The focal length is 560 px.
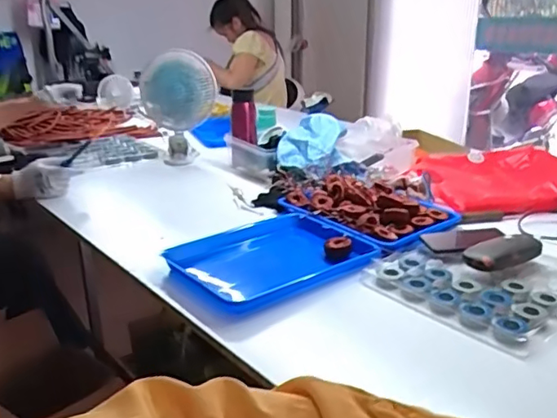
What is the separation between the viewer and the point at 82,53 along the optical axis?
222.6 centimetres

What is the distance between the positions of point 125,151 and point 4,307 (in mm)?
545

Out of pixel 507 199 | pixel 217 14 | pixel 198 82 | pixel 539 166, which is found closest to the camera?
pixel 507 199

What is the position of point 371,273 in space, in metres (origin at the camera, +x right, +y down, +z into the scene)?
(0.153, 0.107, 0.921)

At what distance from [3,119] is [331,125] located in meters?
1.033

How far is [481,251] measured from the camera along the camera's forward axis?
0.938 metres

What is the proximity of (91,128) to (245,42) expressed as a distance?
3.985 ft

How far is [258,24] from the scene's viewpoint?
2.821m

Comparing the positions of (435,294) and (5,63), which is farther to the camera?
(5,63)

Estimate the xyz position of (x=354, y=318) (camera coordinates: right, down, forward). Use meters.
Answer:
(0.120, 0.173, 0.881)

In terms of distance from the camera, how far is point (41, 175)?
1265 mm

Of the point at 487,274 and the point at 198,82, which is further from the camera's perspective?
the point at 198,82

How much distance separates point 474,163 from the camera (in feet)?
4.623

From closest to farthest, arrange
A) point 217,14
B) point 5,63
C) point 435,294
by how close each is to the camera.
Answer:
point 435,294 → point 5,63 → point 217,14

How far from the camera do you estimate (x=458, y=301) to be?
0.835m

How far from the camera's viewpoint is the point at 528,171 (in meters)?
1.353

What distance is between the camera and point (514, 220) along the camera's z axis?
3.762 ft

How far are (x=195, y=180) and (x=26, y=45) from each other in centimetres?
137.5

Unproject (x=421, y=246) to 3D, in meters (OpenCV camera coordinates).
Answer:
(0.261, 0.068, 1.020)

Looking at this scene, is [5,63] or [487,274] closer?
[487,274]

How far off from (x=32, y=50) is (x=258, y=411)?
2405mm

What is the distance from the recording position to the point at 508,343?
74.8 centimetres

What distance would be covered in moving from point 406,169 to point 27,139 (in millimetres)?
1191
